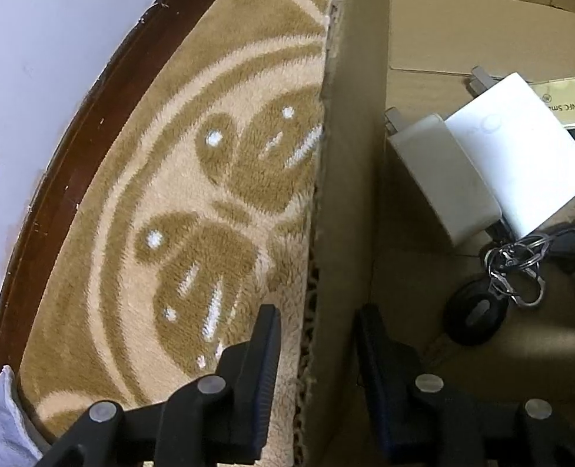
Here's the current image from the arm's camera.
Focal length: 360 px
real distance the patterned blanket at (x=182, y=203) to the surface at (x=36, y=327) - 19.0 cm.
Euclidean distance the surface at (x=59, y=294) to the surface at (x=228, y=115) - 19.6 cm.
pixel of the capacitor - Capacitor not found.
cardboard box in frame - Yes.
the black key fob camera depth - 13.9 cm.
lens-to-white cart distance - No white cart visible.
